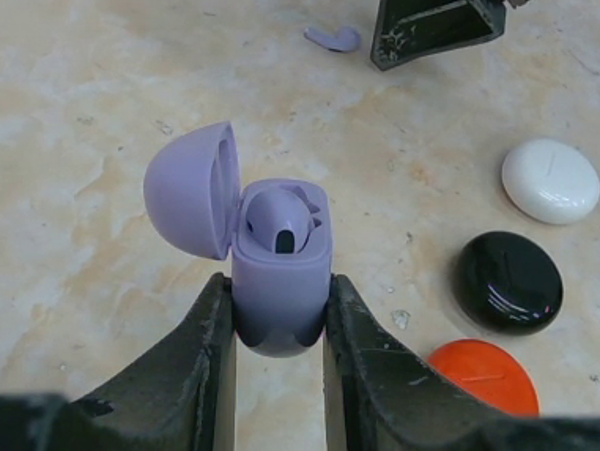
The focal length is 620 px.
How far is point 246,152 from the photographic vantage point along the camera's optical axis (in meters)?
0.305

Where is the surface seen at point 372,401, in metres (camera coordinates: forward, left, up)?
(0.077, -0.009, -0.022)

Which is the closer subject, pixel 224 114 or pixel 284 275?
pixel 284 275

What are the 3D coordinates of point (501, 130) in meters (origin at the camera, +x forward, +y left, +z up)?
(0.349, -0.113, 0.054)

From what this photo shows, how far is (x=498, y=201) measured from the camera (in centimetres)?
32.0

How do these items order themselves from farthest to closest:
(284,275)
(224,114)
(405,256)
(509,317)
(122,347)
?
(224,114) → (405,256) → (509,317) → (122,347) → (284,275)

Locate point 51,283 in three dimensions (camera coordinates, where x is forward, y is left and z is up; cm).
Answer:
(24.9, 10.2, -2.4)

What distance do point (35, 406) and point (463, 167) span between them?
12.19 inches

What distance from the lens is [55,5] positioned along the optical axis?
0.333 meters

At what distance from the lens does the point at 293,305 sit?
0.389ft

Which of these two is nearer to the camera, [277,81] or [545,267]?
[545,267]

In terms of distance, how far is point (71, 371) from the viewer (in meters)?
0.232

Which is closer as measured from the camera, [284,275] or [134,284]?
[284,275]

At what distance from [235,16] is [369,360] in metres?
0.302

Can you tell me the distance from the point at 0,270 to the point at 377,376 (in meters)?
0.208

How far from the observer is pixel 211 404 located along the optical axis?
0.301 feet

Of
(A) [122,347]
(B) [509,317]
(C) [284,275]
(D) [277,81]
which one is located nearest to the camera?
(C) [284,275]

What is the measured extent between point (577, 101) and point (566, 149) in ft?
0.234

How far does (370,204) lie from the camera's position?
30.3 cm

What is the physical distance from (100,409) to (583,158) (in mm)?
307

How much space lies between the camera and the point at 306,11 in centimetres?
37.1

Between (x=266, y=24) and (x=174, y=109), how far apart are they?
0.289ft

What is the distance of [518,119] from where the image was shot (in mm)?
357
